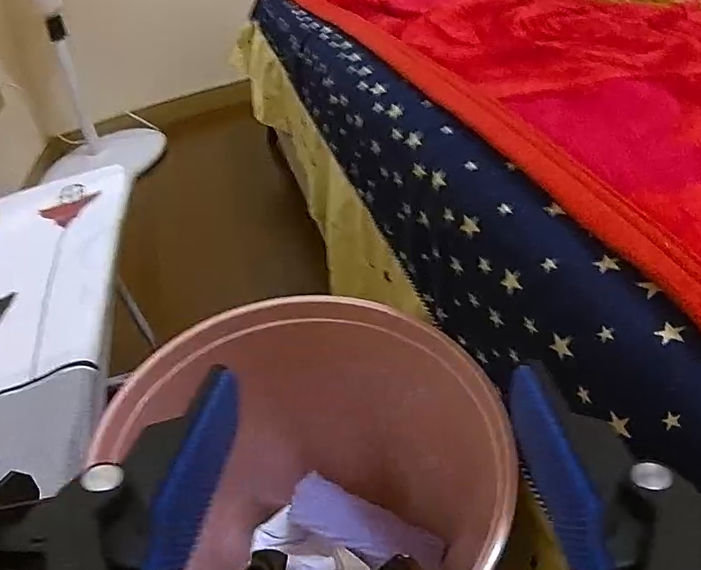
Tell me the distance from the camera to the round pink plastic wastebasket at <460, 506>.

34.8 cm from the camera.

Give the depth of pixel <560, 508> relative to the camera.

That's 8.1 cm.

What is the distance between the camera and the star-patterned bed skirt at <547, 300>?

20.2 cm, roughly.

closer to camera: pixel <85, 306> or pixel <70, 397>?

Pixel <70, 397> is nearer the lens.

depth of pixel <595, 251>

19.1 cm or so.

What's the depth of pixel <66, 434> in this frame?

29.3 cm or so.

Find the depth of pixel <235, 497>.

Pixel <235, 497> sits about 43.7 cm away.

